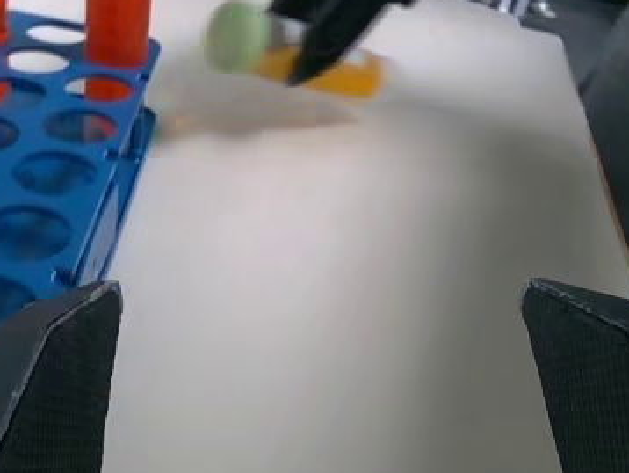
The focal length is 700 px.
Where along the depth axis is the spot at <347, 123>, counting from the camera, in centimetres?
40.0 centimetres
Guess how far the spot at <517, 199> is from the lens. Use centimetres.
37.3 centimetres
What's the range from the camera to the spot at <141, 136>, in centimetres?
32.4 centimetres
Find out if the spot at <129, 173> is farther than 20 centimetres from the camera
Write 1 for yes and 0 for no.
1
